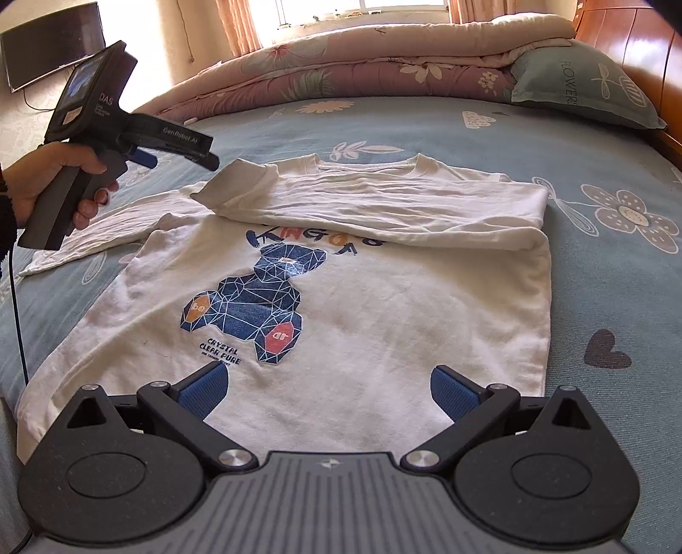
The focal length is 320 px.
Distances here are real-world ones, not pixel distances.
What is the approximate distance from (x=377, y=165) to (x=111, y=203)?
532 millimetres

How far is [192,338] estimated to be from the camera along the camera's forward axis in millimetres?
226

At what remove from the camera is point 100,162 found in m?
0.202

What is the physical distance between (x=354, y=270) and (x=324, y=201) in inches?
4.87

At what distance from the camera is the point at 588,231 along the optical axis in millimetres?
243

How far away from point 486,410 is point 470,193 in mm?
290

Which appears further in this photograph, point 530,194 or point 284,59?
point 284,59

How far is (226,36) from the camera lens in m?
1.922

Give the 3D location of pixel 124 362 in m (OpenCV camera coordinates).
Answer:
(-0.170, 0.057, 0.218)

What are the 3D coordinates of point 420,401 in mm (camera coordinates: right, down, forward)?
(51, 61, 167)

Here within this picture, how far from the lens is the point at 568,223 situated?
25.6 cm

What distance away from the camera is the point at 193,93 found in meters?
0.977

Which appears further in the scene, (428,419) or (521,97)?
(521,97)

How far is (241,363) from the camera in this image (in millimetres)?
205

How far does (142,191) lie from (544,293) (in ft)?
2.102

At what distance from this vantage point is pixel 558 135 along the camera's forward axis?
43.5 cm

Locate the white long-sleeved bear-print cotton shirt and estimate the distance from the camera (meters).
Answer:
[383, 307], 0.221 meters
